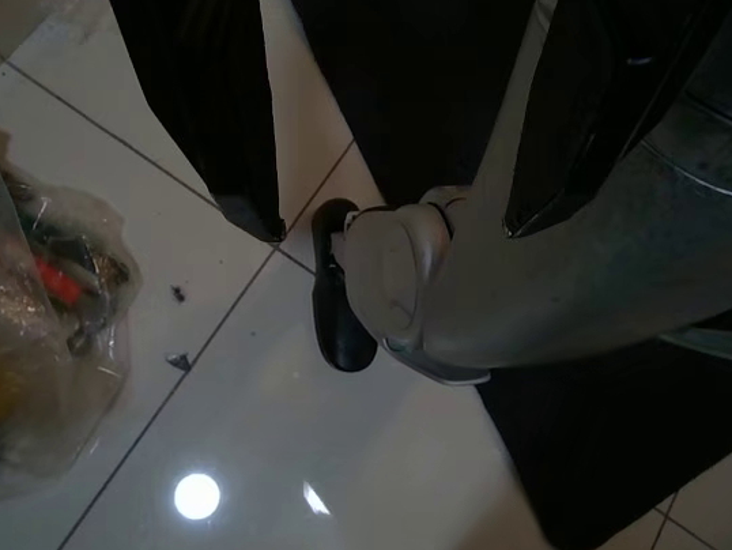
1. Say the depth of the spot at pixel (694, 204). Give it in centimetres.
12.8 cm
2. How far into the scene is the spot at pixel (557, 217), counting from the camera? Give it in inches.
3.9 in
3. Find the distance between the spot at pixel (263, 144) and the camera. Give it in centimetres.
9.5 cm
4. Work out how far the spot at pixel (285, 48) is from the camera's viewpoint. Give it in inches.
25.5 in
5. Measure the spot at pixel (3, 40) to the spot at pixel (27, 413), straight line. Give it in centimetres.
38.0 cm
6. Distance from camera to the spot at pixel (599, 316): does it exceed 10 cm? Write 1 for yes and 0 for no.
1
